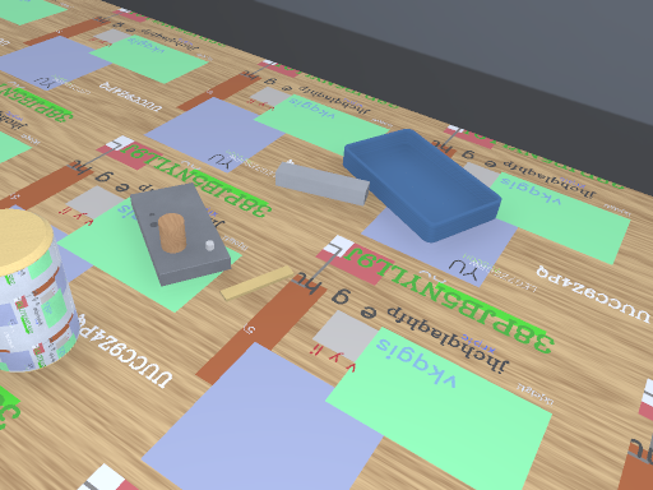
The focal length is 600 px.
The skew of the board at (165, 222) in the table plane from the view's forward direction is 29°.
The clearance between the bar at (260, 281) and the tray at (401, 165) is 146 millimetres.
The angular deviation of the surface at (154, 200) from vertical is 90°.
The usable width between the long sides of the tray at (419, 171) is 95 millimetres.
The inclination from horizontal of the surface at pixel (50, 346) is 90°.
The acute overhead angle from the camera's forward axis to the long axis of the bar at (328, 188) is 77°.
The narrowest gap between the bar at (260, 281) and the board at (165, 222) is 24 millimetres.
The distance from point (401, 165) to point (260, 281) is 260 millimetres.
